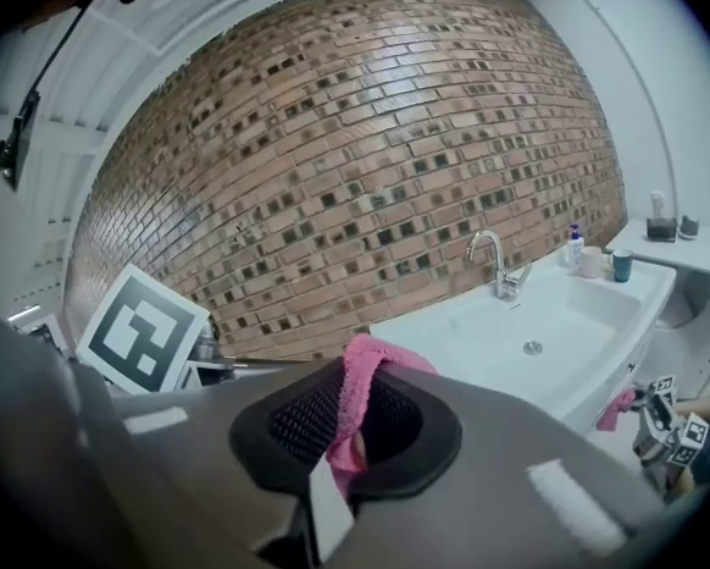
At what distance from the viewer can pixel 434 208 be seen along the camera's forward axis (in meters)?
0.535

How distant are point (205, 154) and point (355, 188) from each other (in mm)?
623

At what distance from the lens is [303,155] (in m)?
0.503

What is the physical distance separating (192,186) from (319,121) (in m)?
0.568

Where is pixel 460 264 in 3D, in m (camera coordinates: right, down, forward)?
(0.363, -0.065, 0.582)

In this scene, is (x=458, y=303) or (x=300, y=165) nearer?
(x=300, y=165)

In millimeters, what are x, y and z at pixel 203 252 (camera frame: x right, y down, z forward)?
(-621, -123, 617)

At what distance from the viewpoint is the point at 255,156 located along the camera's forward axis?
0.505 m

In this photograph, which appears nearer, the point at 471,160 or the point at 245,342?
the point at 471,160

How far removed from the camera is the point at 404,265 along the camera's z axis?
59.5cm

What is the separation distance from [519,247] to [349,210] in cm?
64.0

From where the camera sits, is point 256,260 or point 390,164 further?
point 256,260

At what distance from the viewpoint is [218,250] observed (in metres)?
0.612

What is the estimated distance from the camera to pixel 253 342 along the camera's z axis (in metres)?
0.723

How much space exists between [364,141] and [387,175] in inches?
5.31

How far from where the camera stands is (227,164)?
0.512 metres

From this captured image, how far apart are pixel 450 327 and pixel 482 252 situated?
28.7 centimetres

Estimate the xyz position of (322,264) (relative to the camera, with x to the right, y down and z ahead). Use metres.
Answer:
(-0.108, -0.067, 0.608)

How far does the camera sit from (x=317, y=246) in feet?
1.936

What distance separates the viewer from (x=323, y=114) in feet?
1.502

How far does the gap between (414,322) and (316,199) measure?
520mm
